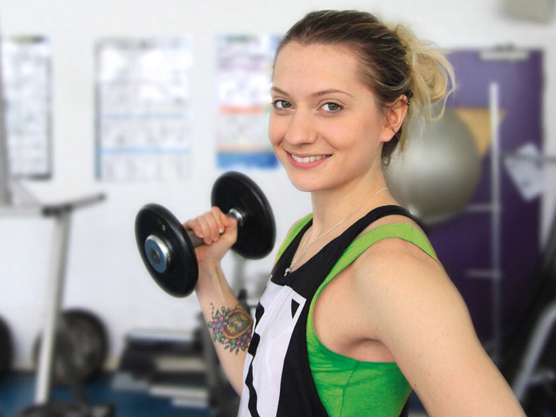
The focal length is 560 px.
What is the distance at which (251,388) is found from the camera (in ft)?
2.42

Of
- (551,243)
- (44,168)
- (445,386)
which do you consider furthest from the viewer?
(44,168)

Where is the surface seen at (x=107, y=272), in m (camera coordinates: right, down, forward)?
(-0.83, 0.31, 2.72)

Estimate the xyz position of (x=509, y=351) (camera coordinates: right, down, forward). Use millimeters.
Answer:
(906, 559, 2167)

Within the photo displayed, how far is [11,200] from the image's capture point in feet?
6.13

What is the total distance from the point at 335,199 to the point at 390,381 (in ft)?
0.85

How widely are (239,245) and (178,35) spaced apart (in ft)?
5.99

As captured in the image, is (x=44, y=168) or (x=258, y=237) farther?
(x=44, y=168)

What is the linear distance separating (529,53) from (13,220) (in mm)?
2533

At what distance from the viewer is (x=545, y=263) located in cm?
226

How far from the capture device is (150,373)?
236 centimetres

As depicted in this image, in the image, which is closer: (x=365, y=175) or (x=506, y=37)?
(x=365, y=175)

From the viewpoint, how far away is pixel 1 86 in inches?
73.2

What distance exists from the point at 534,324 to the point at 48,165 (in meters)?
2.27

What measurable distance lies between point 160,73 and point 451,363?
7.84 feet

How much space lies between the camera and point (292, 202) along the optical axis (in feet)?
8.53

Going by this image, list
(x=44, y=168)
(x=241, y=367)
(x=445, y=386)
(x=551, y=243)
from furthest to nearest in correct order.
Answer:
(x=44, y=168), (x=551, y=243), (x=241, y=367), (x=445, y=386)

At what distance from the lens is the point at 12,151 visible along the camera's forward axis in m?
2.74

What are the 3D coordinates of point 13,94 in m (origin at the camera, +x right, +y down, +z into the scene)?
(-1.28, -0.55, 2.72)

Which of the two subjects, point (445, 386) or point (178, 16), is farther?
point (178, 16)

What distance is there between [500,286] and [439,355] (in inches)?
87.4

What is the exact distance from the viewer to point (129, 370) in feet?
7.84

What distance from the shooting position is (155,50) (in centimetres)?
264
